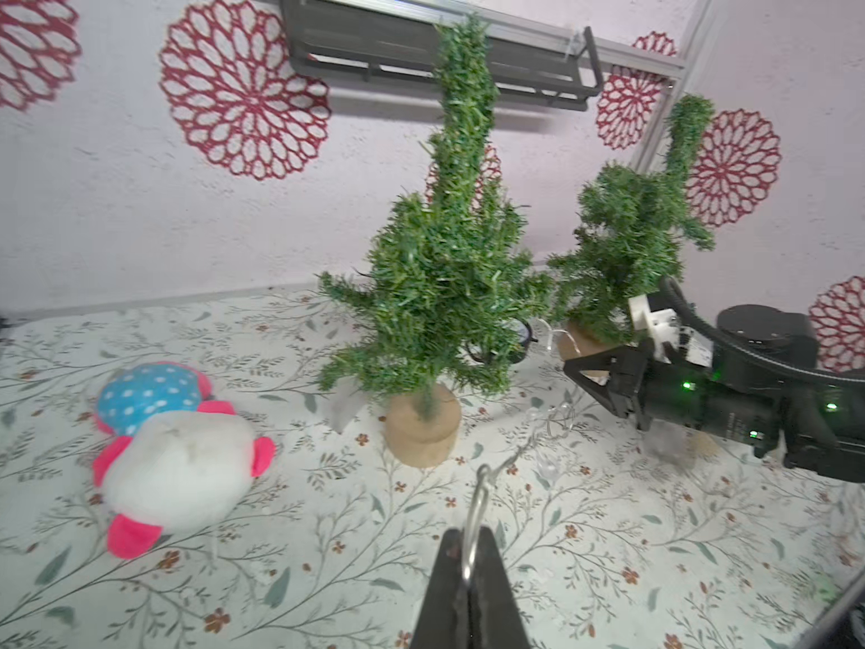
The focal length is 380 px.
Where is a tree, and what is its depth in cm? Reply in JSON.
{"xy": [635, 212], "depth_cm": 49.1}
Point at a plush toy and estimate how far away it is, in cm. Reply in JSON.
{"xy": [186, 457], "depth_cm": 34.5}
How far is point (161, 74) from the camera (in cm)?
47.5
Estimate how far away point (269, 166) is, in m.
0.586
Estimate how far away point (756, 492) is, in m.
0.533
